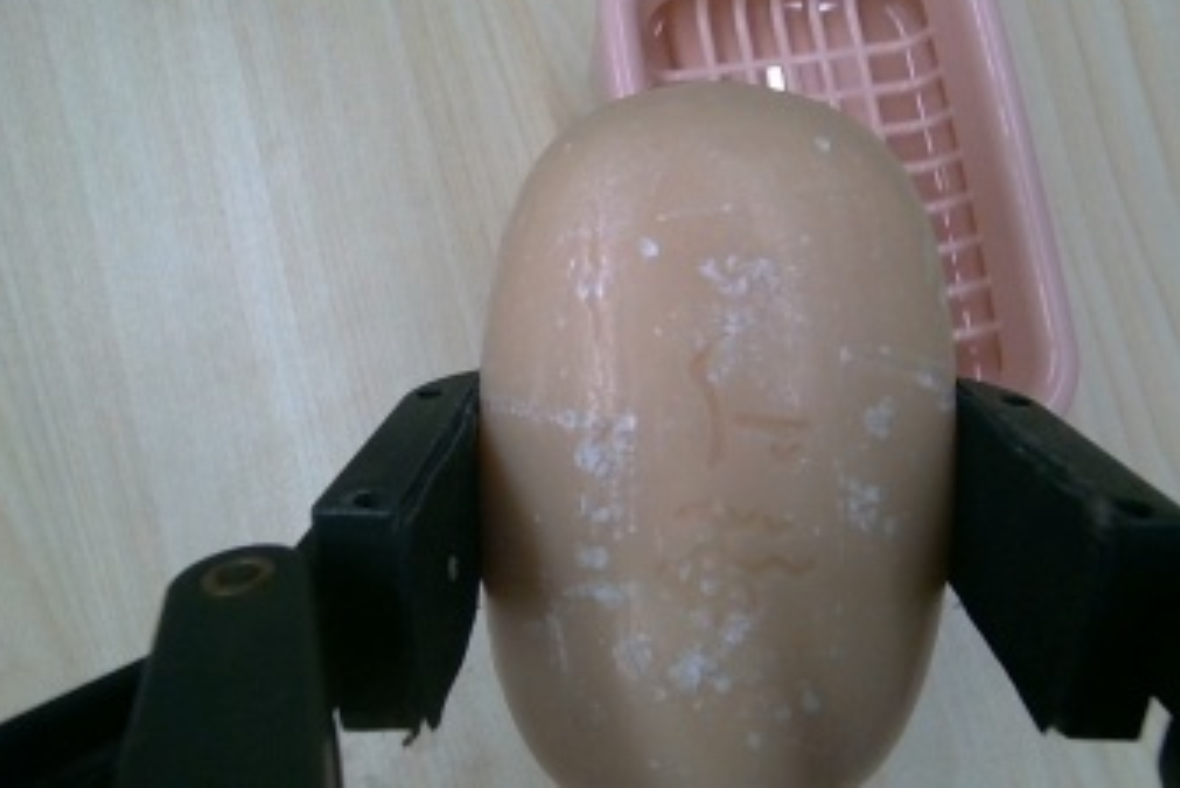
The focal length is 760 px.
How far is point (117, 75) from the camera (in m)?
0.182
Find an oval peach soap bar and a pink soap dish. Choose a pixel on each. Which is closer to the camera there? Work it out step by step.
Oval peach soap bar: pixel (716, 348), depth ≈ 6.9 cm
Pink soap dish: pixel (863, 26), depth ≈ 16.7 cm
Compare the depths: 6.9 < 16.7
Closer to the camera: oval peach soap bar
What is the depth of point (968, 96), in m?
0.162
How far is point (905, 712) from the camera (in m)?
0.080
